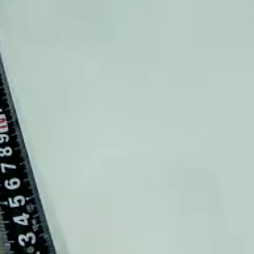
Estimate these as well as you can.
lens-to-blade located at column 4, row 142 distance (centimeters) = 15
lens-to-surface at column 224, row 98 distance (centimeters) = 22
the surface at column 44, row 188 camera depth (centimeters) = 14
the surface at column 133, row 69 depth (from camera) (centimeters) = 21
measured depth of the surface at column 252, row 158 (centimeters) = 19
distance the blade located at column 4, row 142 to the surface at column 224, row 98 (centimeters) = 17
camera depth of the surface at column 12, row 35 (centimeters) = 21
